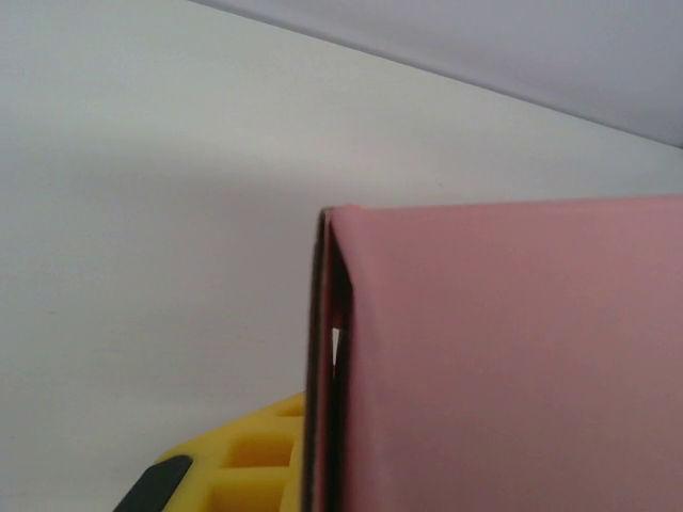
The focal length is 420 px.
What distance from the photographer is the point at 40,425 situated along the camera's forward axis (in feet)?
0.557

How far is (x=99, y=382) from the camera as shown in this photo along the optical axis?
0.186 metres

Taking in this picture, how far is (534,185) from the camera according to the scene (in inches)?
16.23

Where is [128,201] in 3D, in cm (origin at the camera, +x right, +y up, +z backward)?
(-12.0, 3.2, -23.9)

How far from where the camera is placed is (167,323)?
0.211 m

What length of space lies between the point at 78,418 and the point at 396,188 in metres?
0.252

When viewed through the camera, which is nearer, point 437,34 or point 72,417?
point 72,417

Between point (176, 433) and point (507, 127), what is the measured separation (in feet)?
1.415

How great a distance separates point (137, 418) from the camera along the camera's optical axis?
0.603ft

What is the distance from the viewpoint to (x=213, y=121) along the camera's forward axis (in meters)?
0.296

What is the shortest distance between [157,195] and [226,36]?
18.6cm

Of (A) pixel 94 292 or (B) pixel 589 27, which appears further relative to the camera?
(B) pixel 589 27

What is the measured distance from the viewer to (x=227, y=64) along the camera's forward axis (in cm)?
33.5

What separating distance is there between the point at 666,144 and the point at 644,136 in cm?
6.5

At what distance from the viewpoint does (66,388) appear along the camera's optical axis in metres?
0.180

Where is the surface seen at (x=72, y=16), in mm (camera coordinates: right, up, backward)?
(-193, 173, -300)

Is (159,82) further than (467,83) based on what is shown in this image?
No
